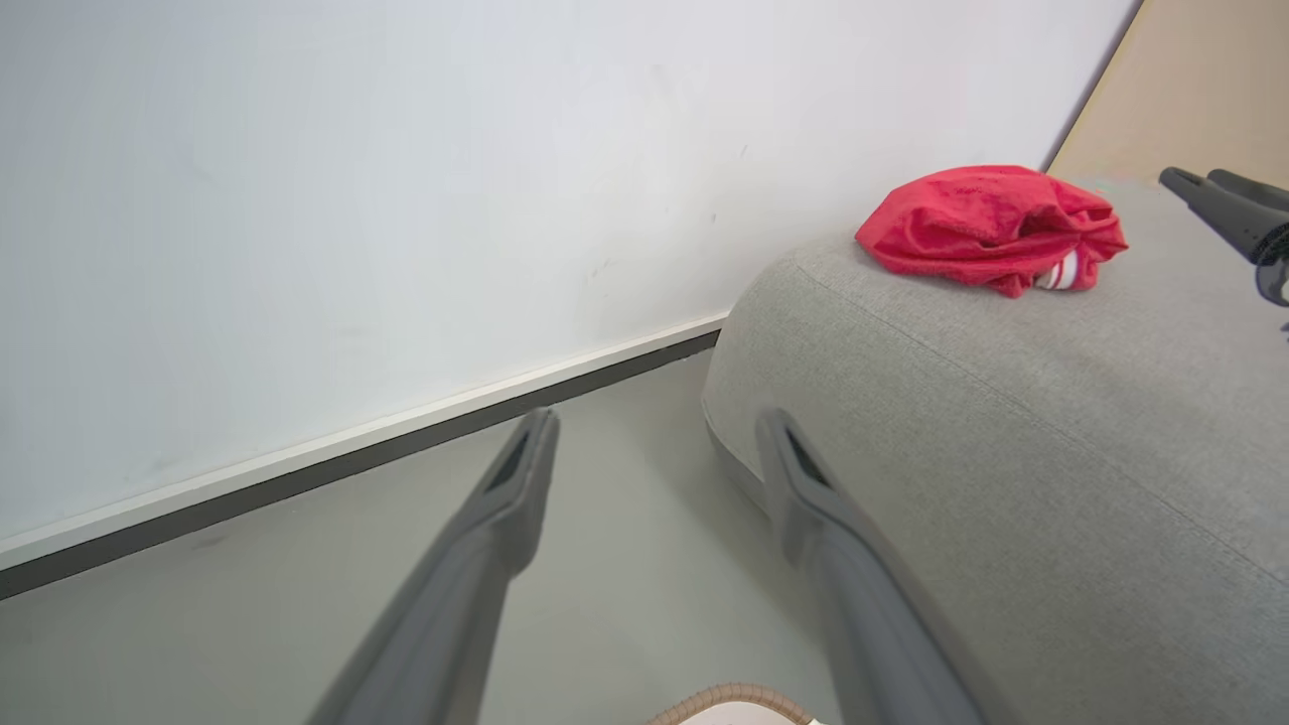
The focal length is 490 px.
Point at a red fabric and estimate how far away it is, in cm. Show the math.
Location: (978, 225)
Edge pixels: (882, 204), (1115, 253)
Apparent size = sqrt((1115 - 882)^2 + (253 - 204)^2) = 238 px
True size ≈ 19.8 cm
Distance = focal length * true size / apparent size = 490 * 19.8 / 238 = 40.8 cm
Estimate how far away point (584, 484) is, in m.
0.649
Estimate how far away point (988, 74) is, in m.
0.882
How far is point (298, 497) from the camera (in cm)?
57.9
